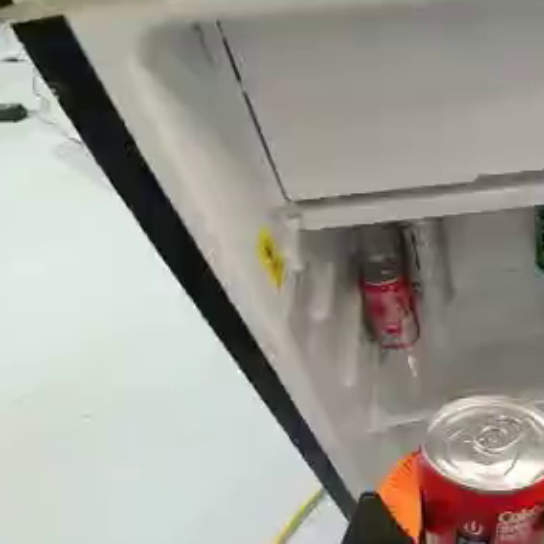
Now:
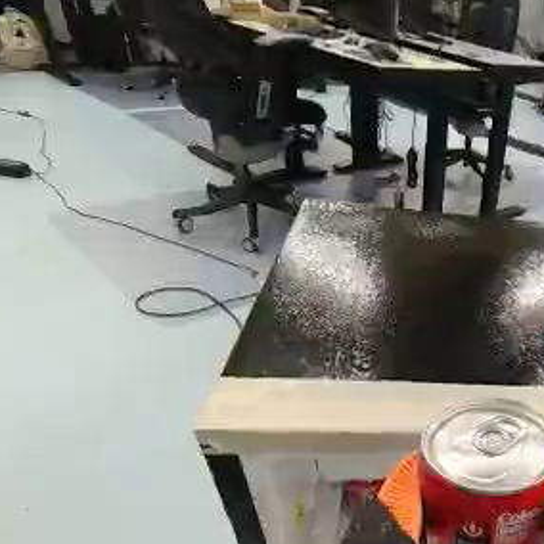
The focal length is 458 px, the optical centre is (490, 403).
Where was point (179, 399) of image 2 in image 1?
hidden
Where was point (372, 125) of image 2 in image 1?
out of view
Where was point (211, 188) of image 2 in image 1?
hidden
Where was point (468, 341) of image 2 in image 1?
out of view
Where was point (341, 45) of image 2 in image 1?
out of view
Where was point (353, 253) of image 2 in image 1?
out of view
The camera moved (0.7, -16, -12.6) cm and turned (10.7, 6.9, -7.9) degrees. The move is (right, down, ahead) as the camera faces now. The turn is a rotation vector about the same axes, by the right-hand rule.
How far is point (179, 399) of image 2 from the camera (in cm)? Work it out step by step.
Same point in image 1: hidden, so can't triangulate
Depth by eye ≈ 130.3 cm
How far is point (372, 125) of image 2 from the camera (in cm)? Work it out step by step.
Same point in image 1: out of view, so can't triangulate
Depth by eye ≈ 312.3 cm
